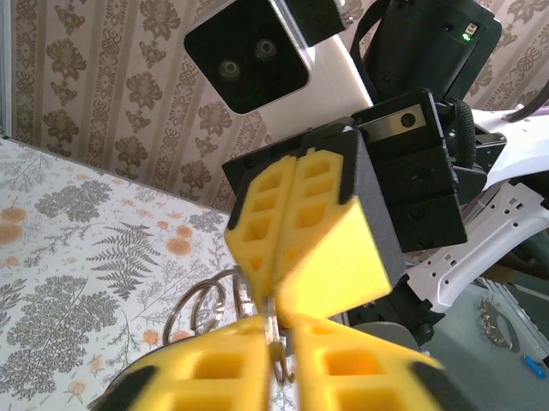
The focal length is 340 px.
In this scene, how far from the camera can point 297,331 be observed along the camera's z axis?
80 mm

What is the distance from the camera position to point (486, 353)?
674 mm

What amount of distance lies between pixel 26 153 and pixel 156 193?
0.234 m

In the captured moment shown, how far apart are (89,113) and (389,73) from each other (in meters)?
0.647

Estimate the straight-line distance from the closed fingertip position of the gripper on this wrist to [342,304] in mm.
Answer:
18

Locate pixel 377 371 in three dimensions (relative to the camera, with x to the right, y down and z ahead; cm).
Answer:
(2.1, 3.5, 6.9)

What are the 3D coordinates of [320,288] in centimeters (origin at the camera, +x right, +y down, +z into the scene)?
(1.2, 2.3, 9.3)

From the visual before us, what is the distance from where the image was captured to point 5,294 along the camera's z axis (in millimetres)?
391

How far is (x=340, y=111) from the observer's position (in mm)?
152

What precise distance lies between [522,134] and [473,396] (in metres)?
0.491

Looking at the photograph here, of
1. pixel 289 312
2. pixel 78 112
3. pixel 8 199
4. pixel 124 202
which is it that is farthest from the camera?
pixel 78 112

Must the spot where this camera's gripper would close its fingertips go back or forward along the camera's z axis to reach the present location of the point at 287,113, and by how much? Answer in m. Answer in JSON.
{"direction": "forward", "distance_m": 0.061}

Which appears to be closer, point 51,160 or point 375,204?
point 375,204

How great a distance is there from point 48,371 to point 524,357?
866mm

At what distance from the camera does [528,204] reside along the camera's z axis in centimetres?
39.5

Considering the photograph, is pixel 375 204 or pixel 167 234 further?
pixel 167 234

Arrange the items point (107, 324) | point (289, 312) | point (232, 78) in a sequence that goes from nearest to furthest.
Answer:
point (289, 312)
point (232, 78)
point (107, 324)

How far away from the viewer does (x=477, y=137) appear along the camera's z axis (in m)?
0.265

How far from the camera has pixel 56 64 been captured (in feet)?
1.988

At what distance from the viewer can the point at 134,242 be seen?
0.535 metres

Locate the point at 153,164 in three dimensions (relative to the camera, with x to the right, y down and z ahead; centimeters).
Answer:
(-26.7, -8.9, 71.7)

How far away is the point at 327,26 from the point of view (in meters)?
0.128

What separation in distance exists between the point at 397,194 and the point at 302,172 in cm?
5.1

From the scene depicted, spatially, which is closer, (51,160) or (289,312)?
(289,312)

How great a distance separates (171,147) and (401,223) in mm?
627

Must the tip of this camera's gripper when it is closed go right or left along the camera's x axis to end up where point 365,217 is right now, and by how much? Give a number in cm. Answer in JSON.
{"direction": "right", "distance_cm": 2.4}

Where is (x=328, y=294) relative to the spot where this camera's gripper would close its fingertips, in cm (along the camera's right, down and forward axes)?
(1.3, -0.9, 0.1)
